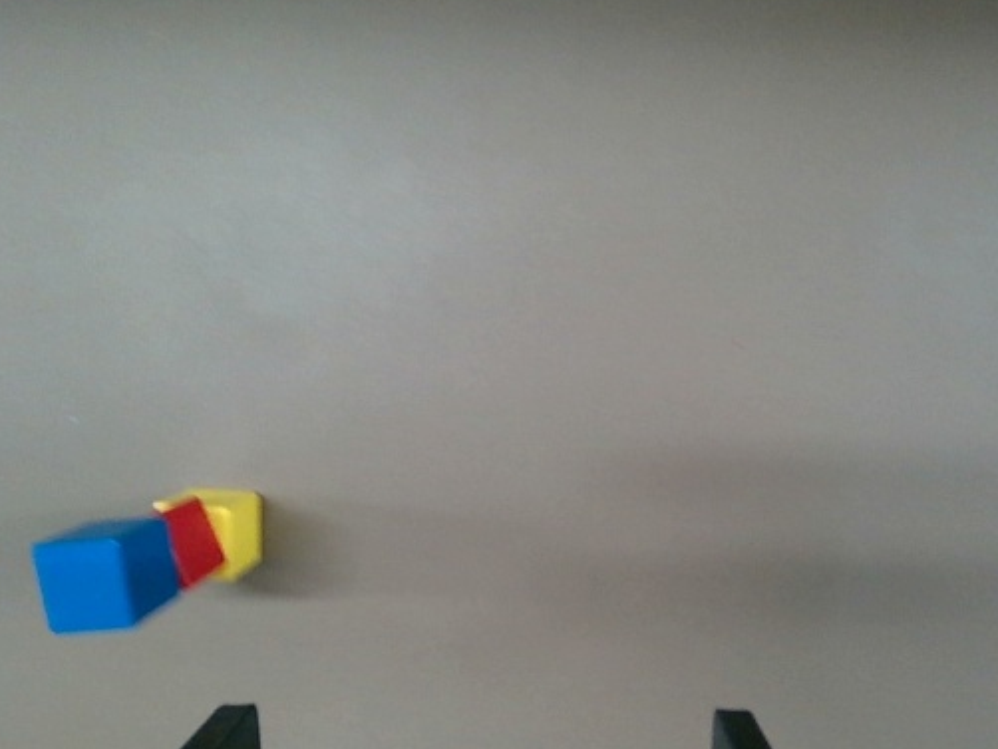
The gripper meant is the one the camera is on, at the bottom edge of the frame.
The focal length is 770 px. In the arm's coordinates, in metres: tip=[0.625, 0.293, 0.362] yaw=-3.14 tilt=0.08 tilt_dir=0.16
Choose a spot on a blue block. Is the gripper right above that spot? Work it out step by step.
Blue block: pixel (106, 575)
Going straight down, the gripper lands at: (565, 467)
Gap right in the image ≈ -0.233 m
Gap up in the image ≈ -0.033 m
Image right, in the arm's axes = (cos(yaw), sin(yaw)) = (cos(-3.14), sin(-3.14)) = (-1.000, -0.002)
Image up, in the arm's axes = (-sin(yaw), cos(yaw)) = (0.002, -1.000)
Move = gap right × image right + gap up × image up = -0.233 × (-1.000, -0.002) + (-0.033) × (0.002, -1.000) = (0.233, 0.033) m
Goal = tip + move = (0.625, 0.293) + (0.233, 0.033) = (0.858, 0.326) m
Distance to move = √(0.233² + 0.033²) = 0.235 m
Lined up (within 0.02 m)? 0.235 ≥ 0.02, so no
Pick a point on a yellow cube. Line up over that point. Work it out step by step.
Yellow cube: pixel (233, 511)
Going straight down, the gripper lands at: (565, 467)
Gap right in the image ≈ -0.217 m
Gap up in the image ≈ -0.022 m
Image right, in the arm's axes = (cos(yaw), sin(yaw)) = (cos(-3.14), sin(-3.14)) = (-1.000, -0.002)
Image up, in the arm's axes = (-sin(yaw), cos(yaw)) = (0.002, -1.000)
Move = gap right × image right + gap up × image up = -0.217 × (-1.000, -0.002) + (-0.022) × (0.002, -1.000) = (0.217, 0.022) m
Goal = tip + move = (0.625, 0.293) + (0.217, 0.022) = (0.842, 0.315) m
Distance to move = √(0.217² + 0.022²) = 0.218 m
Lined up already (within 0.02 m)? 0.218 ≥ 0.02, so no
